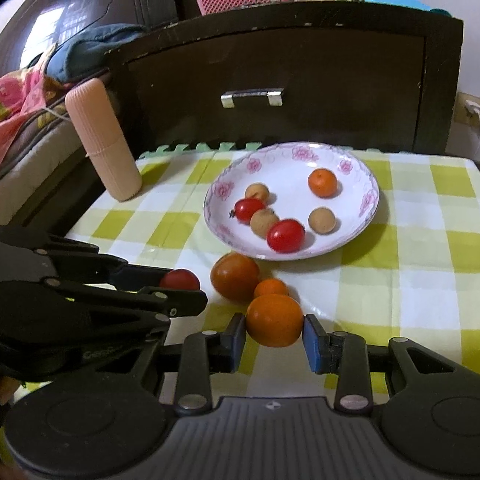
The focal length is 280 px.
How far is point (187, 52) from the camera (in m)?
0.31
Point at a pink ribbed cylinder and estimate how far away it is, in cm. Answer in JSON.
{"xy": [88, 105], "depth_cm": 24.8}
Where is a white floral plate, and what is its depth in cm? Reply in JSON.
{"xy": [283, 167], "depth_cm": 33.8}
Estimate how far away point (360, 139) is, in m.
0.35
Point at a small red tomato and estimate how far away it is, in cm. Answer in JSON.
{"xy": [285, 237], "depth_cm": 24.3}
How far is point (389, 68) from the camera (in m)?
0.26
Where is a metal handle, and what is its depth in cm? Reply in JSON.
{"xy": [273, 94], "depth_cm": 32.2}
